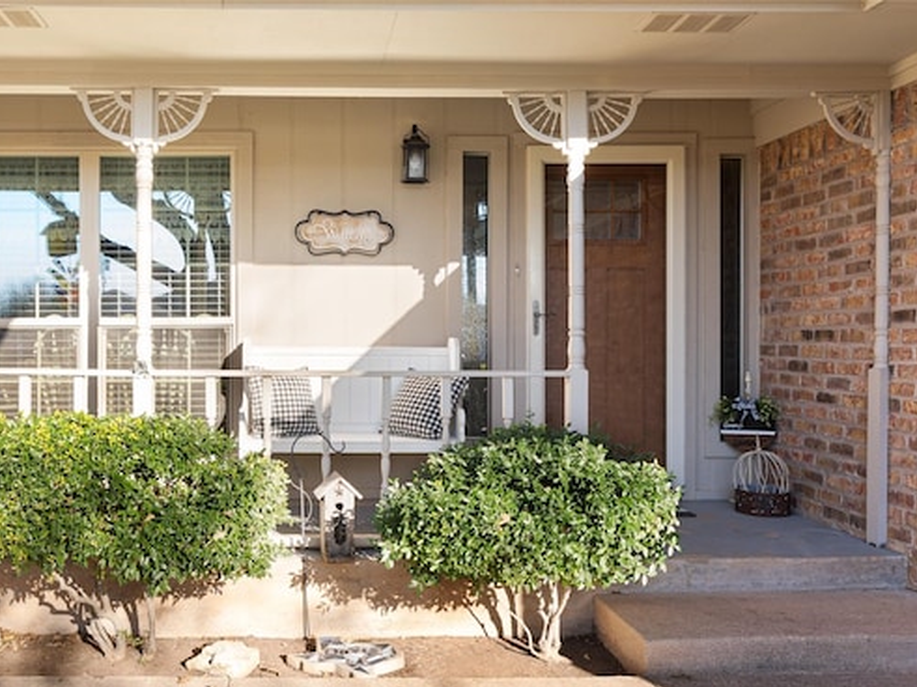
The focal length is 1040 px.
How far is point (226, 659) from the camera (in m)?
4.445
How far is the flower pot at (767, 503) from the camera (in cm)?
589.5
